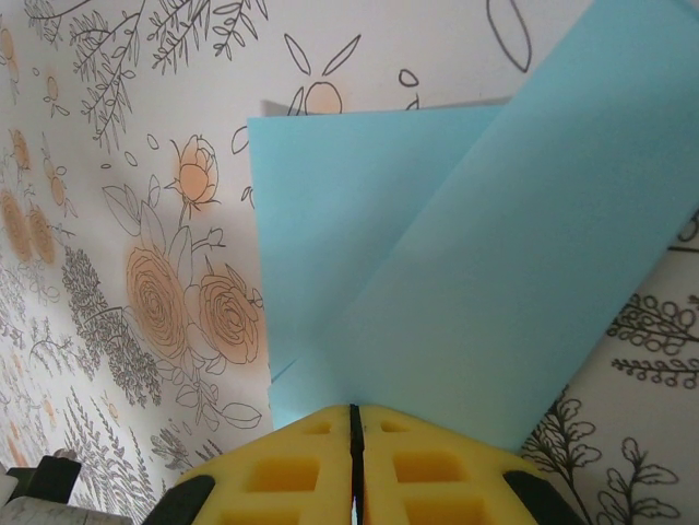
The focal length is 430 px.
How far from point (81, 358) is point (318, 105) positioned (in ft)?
0.657

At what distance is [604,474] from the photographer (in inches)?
2.49

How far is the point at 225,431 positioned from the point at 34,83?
15.1 cm

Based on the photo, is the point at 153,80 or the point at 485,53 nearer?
the point at 485,53

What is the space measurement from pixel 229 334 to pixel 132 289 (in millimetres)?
57

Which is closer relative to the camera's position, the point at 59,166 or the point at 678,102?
the point at 678,102

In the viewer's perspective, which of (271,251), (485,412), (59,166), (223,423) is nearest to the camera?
(485,412)

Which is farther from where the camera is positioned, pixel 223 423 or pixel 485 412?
pixel 223 423

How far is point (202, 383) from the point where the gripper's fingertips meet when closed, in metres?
0.066

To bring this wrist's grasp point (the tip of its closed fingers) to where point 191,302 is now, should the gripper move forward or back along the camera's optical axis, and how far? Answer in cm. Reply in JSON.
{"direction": "forward", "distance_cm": 3.4}

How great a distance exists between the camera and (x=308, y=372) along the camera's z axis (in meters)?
0.100

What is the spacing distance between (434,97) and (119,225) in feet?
0.408

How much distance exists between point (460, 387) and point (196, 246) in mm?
81

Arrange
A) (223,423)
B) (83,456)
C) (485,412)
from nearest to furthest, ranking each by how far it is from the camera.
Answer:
(485,412) → (223,423) → (83,456)

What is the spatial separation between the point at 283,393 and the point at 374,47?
81 millimetres

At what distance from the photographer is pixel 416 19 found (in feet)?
0.211

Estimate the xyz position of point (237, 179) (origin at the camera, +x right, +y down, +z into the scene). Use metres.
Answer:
(-0.027, -0.019, 0.100)

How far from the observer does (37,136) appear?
0.176 meters

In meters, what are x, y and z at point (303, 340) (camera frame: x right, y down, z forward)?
(-0.012, 0.018, 0.099)

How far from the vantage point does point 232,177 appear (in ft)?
0.332

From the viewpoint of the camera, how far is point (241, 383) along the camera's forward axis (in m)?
0.121

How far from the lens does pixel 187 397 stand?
0.146 metres

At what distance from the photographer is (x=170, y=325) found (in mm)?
140

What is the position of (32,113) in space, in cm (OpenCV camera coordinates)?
(-13.1, -6.1, 17.3)

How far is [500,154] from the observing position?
0.061 meters

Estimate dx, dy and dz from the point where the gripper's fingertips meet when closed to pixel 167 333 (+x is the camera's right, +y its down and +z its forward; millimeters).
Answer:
(-63, -12, 50)

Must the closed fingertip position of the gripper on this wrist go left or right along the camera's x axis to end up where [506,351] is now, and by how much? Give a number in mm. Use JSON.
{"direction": "right", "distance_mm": 23}
